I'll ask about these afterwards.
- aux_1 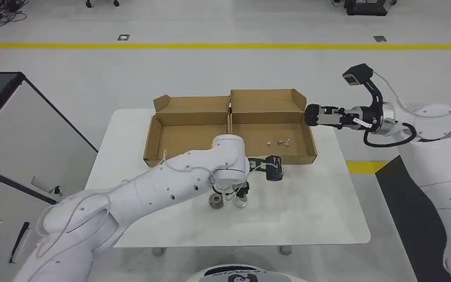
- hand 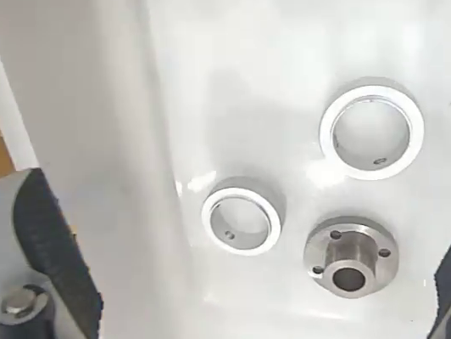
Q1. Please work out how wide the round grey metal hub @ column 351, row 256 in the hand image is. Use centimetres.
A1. 5.5

